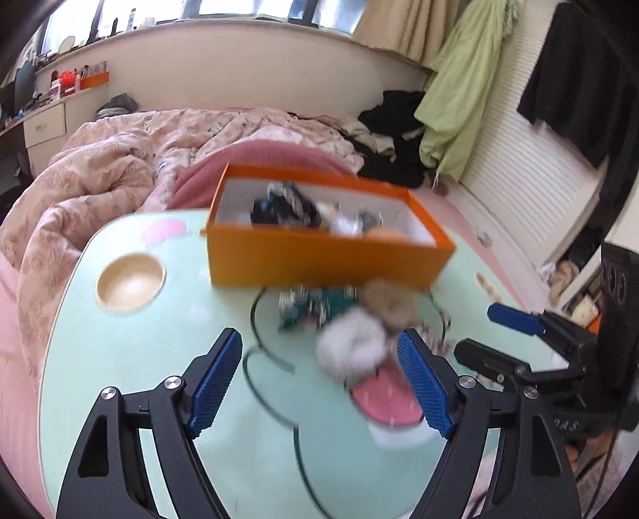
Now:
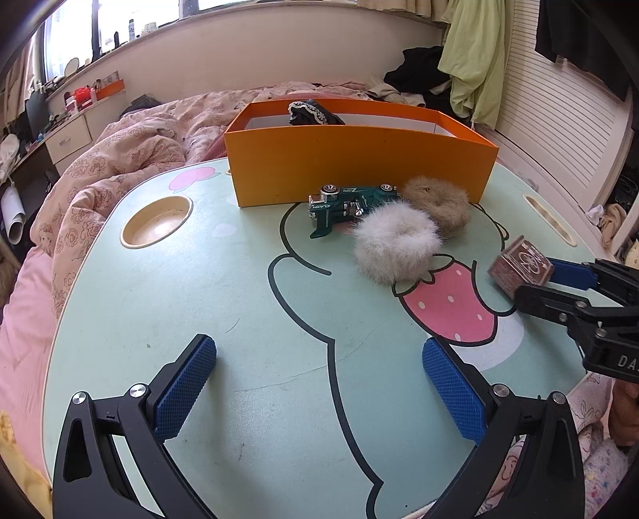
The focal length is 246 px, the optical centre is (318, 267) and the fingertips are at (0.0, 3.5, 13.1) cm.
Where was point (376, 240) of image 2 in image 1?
[336, 353]
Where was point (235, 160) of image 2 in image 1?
[214, 250]
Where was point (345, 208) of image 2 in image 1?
[311, 305]
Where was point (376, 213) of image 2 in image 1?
[337, 324]
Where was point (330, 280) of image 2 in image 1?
[294, 376]
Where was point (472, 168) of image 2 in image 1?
[427, 268]
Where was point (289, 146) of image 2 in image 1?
[268, 247]
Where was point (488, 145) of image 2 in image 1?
[449, 249]
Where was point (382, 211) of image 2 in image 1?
[342, 324]
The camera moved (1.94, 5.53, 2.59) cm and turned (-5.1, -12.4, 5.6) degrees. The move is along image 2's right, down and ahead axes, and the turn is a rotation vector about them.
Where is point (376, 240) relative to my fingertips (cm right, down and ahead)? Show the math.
Match in image 1: (336, 353)
Lens distortion: small
Corrected for the turn = (336, 353) rotated by (5.1, 12.4, -5.6) degrees = (398, 327)
Parallax in y = 327 - 240 = 87 px
Pixels from centre = 327 - 267 = 60 px
Depth = (focal length * move down - pixels from centre * move ahead) / parallax = (246 * 5.53 - 60 * 2.59) / 87 = (1360.38 - 155.4) / 87 = 1204.98 / 87 = 13.9 cm
Right of the camera: about 3.4 cm
Down from the camera: about -1.6 cm
From the fingertips = (right, down, depth) - fingertips = (3.4, -1.6, 13.9) - (0.0, 3.5, 13.1) = (3.4, -5.1, 0.8) cm
Between the fingers? no
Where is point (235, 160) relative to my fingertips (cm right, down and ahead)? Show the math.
Match in image 1: (214, 250)
Lens distortion: too large to triangulate
Estimated depth: about 16.2 cm
Right of the camera: about -6.1 cm
Down from the camera: about -7.9 cm
From the fingertips = (right, down, depth) - fingertips = (-6.1, -7.9, 16.2) - (0.0, 3.5, 13.1) = (-6.1, -11.4, 3.1) cm
Between the fingers? no
